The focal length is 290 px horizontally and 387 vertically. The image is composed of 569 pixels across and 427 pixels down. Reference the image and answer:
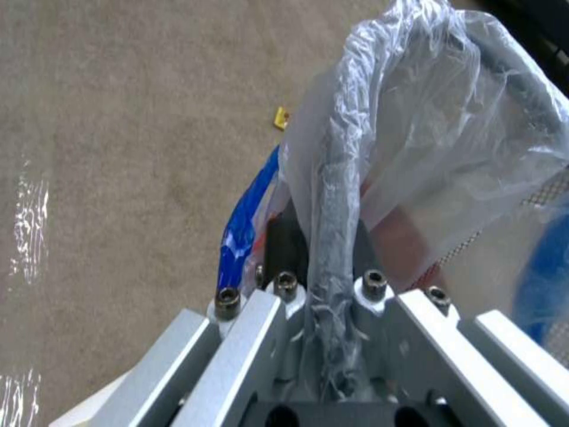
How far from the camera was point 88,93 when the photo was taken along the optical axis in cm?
56.6

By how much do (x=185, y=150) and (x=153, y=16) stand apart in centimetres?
34.1

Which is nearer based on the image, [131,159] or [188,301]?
[188,301]

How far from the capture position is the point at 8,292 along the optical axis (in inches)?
15.18

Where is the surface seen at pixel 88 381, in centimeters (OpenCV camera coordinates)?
(-26.2, 16.8, 37.8)

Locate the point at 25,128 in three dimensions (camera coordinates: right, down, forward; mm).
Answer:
(-447, -108, 489)

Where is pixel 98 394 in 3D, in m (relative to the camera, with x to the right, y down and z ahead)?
(-0.238, 0.174, 0.362)

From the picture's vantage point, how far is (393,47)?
0.142 metres

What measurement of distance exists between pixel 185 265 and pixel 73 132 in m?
0.280

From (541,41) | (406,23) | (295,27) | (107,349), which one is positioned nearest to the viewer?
(406,23)

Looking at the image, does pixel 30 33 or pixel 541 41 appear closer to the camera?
pixel 30 33

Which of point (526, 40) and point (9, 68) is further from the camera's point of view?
point (526, 40)

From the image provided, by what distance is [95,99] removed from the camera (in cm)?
56.6

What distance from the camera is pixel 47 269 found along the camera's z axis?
41.4cm

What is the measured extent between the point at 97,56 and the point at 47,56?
8.5cm

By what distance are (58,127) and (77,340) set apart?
11.86 inches

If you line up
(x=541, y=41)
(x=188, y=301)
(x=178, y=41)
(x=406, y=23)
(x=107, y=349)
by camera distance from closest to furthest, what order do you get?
(x=406, y=23)
(x=107, y=349)
(x=188, y=301)
(x=178, y=41)
(x=541, y=41)

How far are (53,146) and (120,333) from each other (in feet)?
0.924

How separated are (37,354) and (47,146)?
0.269 m

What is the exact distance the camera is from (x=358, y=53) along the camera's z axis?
0.425 feet

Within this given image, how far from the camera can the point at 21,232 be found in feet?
1.383

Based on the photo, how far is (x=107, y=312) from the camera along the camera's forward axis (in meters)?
0.421

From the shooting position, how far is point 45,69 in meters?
0.551
